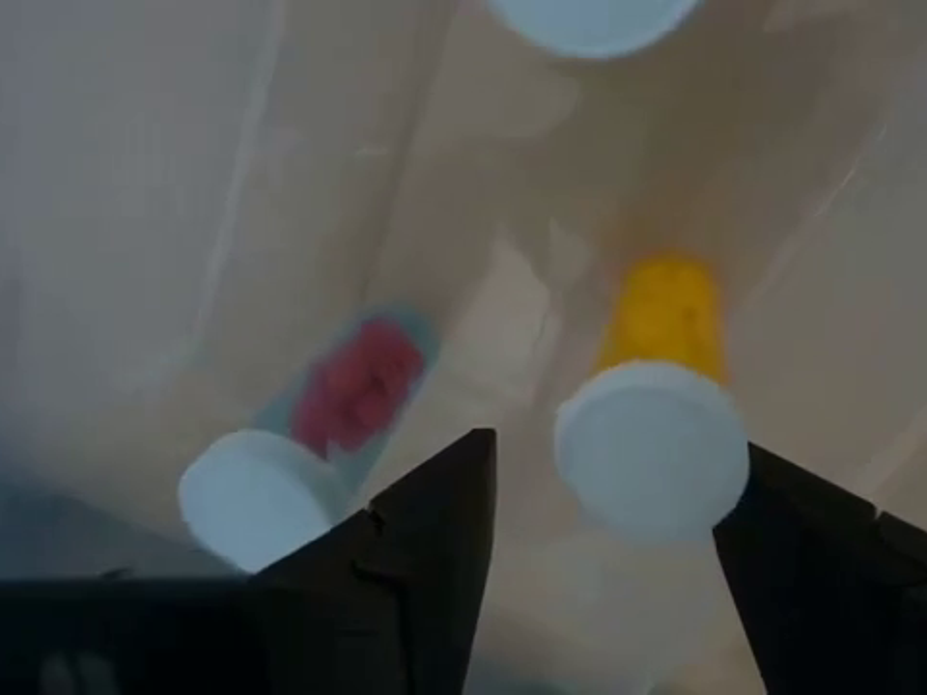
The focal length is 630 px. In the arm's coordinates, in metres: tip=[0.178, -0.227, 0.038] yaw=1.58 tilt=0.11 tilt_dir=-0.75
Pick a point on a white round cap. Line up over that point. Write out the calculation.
White round cap: at (261, 502)
Spot straight below the gripper: (608, 342)
Offset right in the image ~ -0.058 m
Offset up in the image ~ -0.002 m
Image right, in the arm's axes = (cos(yaw), sin(yaw)) = (cos(1.58), sin(1.58)) = (-0.009, 1.000)
Image up, in the arm's axes = (-sin(yaw), cos(yaw)) = (-1.000, -0.009)
Move = offset right * image right + offset up * image up = -0.058 * (-0.009, 1.000) + (-0.002) * (-1.000, -0.009) = (0.003, -0.058) m
Target = tip + move = (0.178, -0.227) + (0.003, -0.058) = (0.181, -0.285) m
Length of the move = sqrt(0.003**2 + (-0.058)**2) = 0.058 m
Already lined up (within 0.02 m)? 0.058 >= 0.02, so no
